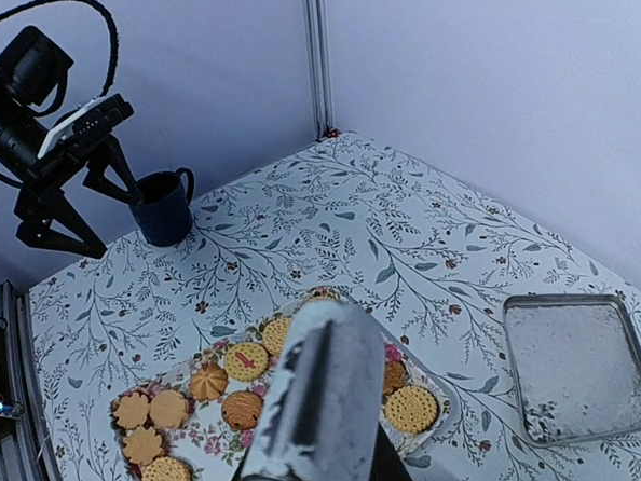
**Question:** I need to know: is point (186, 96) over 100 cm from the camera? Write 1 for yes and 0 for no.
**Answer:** 0

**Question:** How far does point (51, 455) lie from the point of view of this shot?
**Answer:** 28.9 cm

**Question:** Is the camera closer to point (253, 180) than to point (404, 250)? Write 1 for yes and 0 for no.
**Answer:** 0

